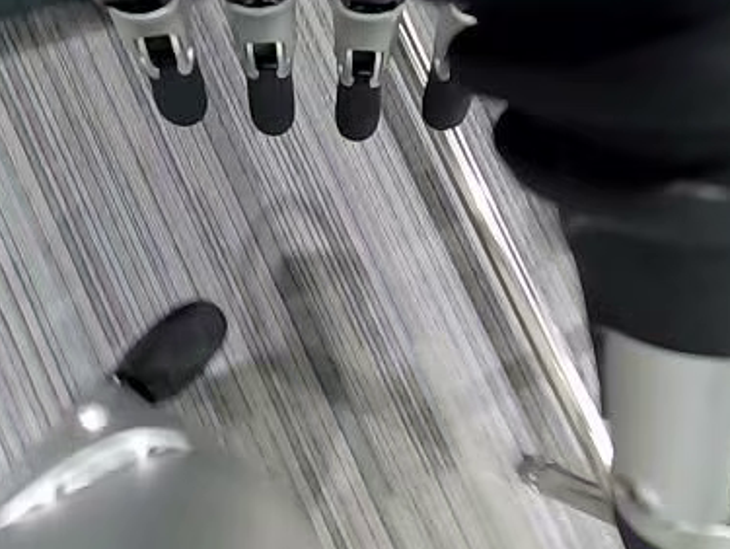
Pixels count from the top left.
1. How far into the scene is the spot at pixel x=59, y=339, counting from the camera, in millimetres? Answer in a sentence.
Measured from the camera, the spot at pixel x=59, y=339 is 580 mm away.
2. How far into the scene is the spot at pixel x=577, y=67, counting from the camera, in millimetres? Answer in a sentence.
Measured from the camera, the spot at pixel x=577, y=67 is 58 mm away.
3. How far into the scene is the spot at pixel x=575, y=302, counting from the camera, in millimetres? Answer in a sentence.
Measured from the camera, the spot at pixel x=575, y=302 is 701 mm away.
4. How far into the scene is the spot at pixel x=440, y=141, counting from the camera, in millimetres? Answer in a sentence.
Measured from the camera, the spot at pixel x=440, y=141 is 689 mm away.
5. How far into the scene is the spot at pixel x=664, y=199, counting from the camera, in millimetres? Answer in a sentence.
Measured from the camera, the spot at pixel x=664, y=199 is 60 mm away.
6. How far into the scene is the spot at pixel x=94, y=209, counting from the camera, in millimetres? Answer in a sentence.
Measured from the camera, the spot at pixel x=94, y=209 is 600 mm away.
